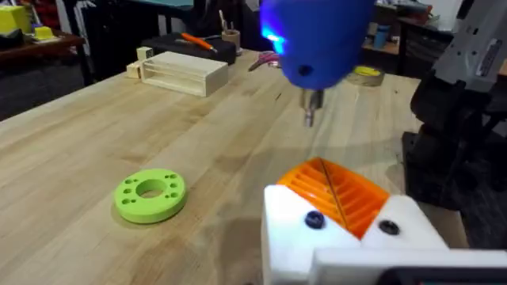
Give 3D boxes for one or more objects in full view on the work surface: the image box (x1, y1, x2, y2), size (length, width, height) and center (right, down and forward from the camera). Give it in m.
green plastic disc: [114, 169, 186, 224]; [0.083, 0.080, 0.021]; [-0.132, 0.072, 0.373] m

